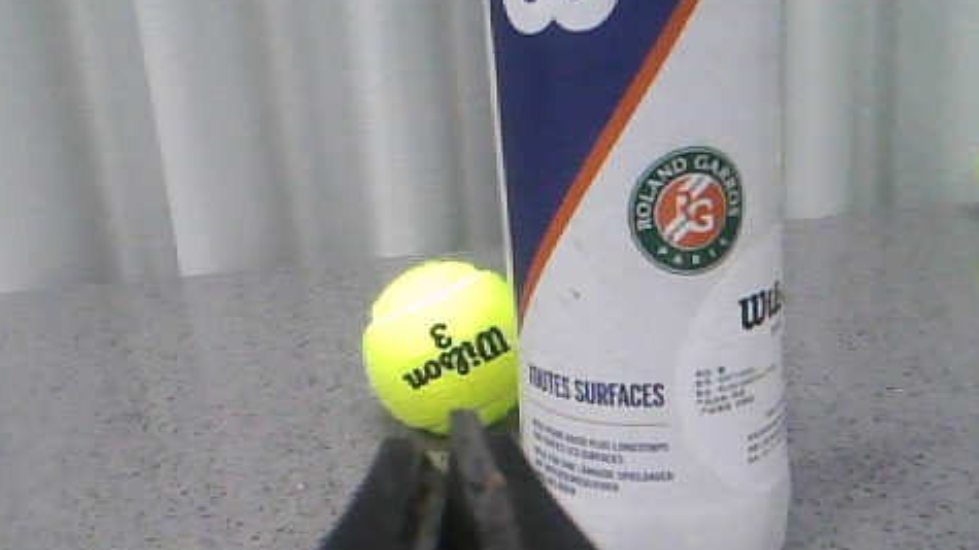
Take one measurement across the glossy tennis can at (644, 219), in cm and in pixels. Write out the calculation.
Actual size: about 6.7 cm
Endpoints: (505, 222), (779, 217)
Apparent size = sqrt((779 - 505)^2 + (222 - 217)^2) = 274 px
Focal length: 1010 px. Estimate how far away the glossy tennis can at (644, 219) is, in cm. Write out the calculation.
Depth = focal length * actual size / apparent size = 1010 * 6.7 / 274 = 24.7 cm
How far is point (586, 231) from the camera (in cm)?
24.1
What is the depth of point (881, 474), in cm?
33.8
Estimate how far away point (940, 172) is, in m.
0.679
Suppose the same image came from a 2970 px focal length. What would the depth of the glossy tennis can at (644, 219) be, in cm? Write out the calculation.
Depth = focal length * actual size / apparent size = 2970 * 6.7 / 274 = 72.6 cm
